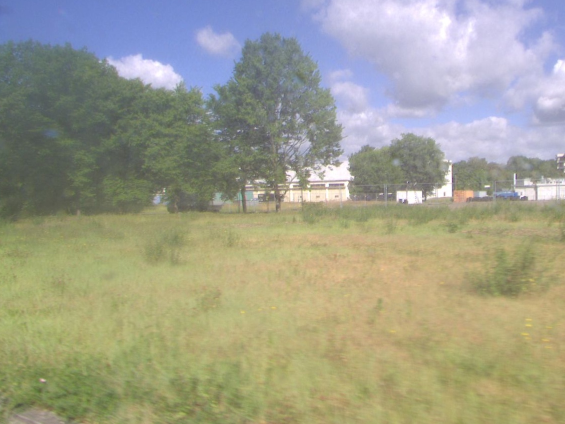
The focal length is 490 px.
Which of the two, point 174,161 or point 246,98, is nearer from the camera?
point 246,98

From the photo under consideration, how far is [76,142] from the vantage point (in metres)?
37.4

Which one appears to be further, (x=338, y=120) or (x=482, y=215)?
(x=338, y=120)

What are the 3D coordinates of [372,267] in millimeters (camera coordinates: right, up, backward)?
(1816, -1069, -9774)

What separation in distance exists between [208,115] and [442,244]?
965 inches

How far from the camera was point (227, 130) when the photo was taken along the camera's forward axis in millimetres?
33814

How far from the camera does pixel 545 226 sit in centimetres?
1779

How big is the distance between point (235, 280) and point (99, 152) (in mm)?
32854

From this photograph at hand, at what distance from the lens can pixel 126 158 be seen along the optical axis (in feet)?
140

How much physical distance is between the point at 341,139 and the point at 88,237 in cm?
1629

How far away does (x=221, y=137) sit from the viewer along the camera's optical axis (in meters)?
35.3

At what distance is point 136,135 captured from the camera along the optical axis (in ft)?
151

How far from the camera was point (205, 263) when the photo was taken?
1035 centimetres

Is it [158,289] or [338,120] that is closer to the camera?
[158,289]

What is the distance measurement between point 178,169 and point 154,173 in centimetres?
882

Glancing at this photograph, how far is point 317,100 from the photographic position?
102 feet

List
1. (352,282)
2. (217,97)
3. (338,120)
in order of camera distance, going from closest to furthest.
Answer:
(352,282)
(338,120)
(217,97)

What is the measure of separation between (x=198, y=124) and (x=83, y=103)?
8.20 meters

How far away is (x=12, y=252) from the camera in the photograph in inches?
538

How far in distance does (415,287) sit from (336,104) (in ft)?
88.0

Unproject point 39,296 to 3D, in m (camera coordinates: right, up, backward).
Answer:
(-3.47, -1.17, -7.77)

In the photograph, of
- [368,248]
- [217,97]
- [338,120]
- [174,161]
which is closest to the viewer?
[368,248]

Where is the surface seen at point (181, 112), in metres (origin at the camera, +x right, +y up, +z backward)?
(-7.43, 7.27, -38.60)
